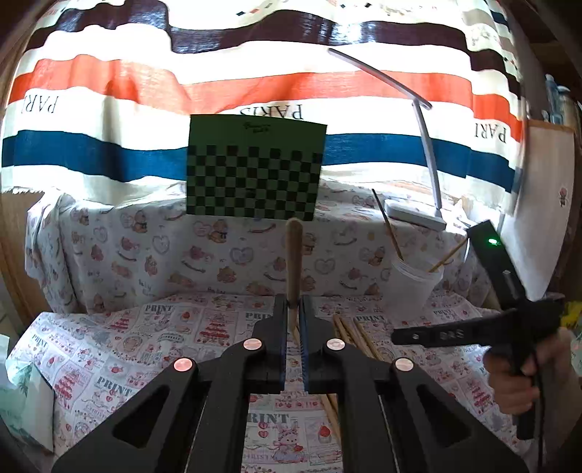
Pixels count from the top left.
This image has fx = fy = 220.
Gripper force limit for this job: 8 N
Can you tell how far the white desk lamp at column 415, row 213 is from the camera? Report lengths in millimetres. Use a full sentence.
Measured from the camera, the white desk lamp at column 415, row 213 is 370 millimetres away.
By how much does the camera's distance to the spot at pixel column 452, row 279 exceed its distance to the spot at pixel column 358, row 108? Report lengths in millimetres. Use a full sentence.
The spot at pixel column 452, row 279 is farther from the camera than the spot at pixel column 358, row 108 by 59 millimetres.
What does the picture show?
A black gripper holds a brown stick above a table with a patterned cloth, with a lamp, a white cup of sticks, a green checkered board and a striped cloth behind, and a hand holding a black device at the right.
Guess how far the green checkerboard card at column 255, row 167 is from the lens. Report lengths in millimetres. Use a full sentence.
Seen from the camera, the green checkerboard card at column 255, row 167 lies at a depth of 261 millimetres.
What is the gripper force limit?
8 N
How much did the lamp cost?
Can't tell from the photo.
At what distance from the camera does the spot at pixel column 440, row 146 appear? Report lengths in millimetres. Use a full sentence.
From the viewpoint of this photo, the spot at pixel column 440, row 146 is 330 millimetres away.
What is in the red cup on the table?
The cup is white; it holds thin sticks.
